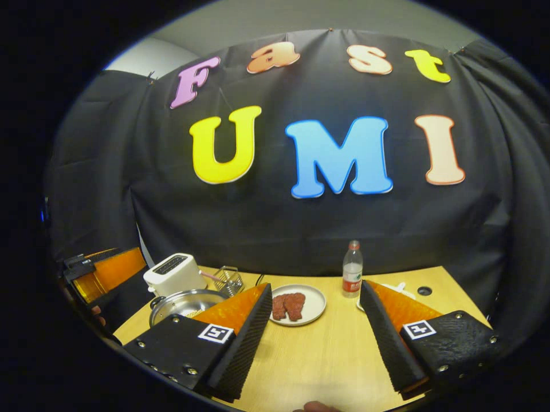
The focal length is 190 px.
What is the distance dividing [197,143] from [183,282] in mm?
579

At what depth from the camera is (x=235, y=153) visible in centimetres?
62.9

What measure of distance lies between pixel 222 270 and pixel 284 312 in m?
0.339

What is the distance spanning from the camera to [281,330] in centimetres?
40.9

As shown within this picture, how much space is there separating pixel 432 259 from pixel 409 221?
0.231 m

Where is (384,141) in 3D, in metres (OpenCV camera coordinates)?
(0.337, -0.244, 0.479)

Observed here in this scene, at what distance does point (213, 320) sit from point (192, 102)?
0.882m

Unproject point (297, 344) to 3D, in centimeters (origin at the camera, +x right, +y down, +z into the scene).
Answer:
(3.2, 40.5, 34.7)

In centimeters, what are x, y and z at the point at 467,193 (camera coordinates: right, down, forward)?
(68.1, -6.0, 38.7)

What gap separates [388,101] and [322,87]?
0.779 feet

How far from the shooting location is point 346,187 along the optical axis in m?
0.555

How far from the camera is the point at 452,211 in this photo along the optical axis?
1.397 ft

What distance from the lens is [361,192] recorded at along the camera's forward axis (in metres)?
0.542

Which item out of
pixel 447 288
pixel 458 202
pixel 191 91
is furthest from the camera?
pixel 191 91

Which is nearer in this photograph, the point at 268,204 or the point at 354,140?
the point at 354,140

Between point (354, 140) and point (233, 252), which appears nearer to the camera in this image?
point (354, 140)

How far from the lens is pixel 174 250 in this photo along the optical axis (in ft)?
2.637

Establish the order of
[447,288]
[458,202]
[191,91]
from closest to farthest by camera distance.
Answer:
1. [447,288]
2. [458,202]
3. [191,91]

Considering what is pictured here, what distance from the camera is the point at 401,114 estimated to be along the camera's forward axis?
436mm

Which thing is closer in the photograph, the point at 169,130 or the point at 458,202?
the point at 458,202

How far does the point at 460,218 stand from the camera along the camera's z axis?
0.415m

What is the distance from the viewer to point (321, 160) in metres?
0.559

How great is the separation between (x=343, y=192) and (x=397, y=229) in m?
0.248
